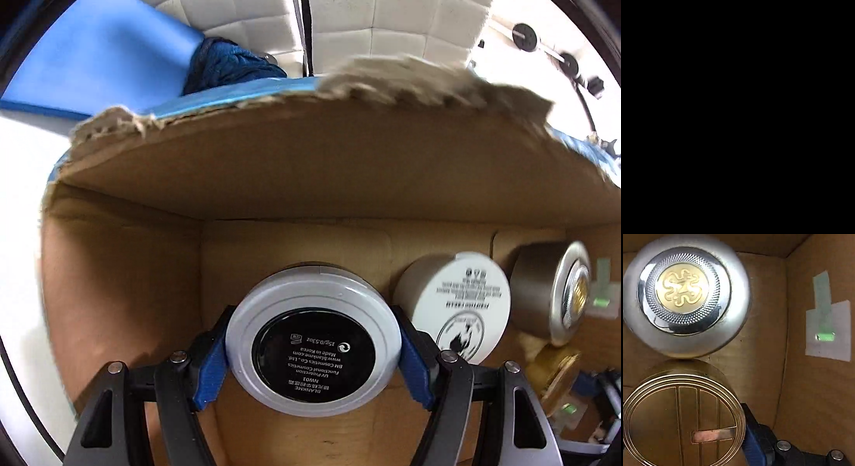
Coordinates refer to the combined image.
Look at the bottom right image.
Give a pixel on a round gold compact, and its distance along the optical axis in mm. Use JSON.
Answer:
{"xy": [682, 426], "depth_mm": 88}

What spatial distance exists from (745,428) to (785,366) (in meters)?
0.073

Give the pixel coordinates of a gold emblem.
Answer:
[685, 292]

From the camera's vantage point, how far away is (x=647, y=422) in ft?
0.275

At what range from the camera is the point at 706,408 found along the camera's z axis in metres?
0.090

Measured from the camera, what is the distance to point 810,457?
78 millimetres

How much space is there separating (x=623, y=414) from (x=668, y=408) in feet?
0.079

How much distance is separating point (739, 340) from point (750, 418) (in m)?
0.063

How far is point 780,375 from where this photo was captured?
0.156 metres

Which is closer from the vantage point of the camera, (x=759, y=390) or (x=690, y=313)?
(x=690, y=313)

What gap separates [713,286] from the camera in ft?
0.274

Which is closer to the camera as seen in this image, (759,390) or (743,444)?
(743,444)

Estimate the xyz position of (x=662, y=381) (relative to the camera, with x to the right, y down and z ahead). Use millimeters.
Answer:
(-34, 15, 83)

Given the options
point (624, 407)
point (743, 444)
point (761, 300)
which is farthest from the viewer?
point (761, 300)

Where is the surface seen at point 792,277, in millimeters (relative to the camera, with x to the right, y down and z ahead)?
(45, -55, 143)

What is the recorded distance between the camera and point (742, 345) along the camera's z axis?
0.148 m

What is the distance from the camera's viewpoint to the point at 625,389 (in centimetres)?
13.5

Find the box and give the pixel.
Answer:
(827, 386)

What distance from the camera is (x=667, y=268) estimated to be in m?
0.078

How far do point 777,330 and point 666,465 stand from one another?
0.121 meters
